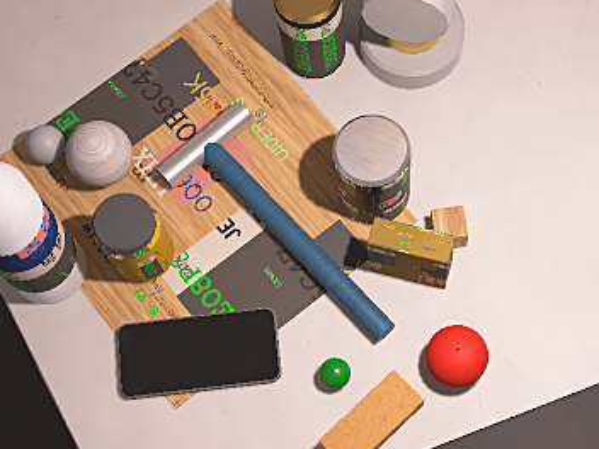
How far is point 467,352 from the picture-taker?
1076 millimetres

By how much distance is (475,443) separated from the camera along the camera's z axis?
1.089m

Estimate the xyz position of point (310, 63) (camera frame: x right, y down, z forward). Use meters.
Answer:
(0.012, -0.165, 1.214)

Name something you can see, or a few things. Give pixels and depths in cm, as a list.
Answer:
- can [310, 19]: 113.7 cm
- ball [45, 143]: 120.6 cm
- jar [133, 237]: 109.9 cm

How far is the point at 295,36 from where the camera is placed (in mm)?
1168

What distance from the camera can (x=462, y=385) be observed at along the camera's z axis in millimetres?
1088

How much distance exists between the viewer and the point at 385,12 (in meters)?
1.118

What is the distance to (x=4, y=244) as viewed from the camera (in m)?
1.023

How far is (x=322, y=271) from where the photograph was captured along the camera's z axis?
1.148 m

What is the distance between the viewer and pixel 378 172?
3.568 ft
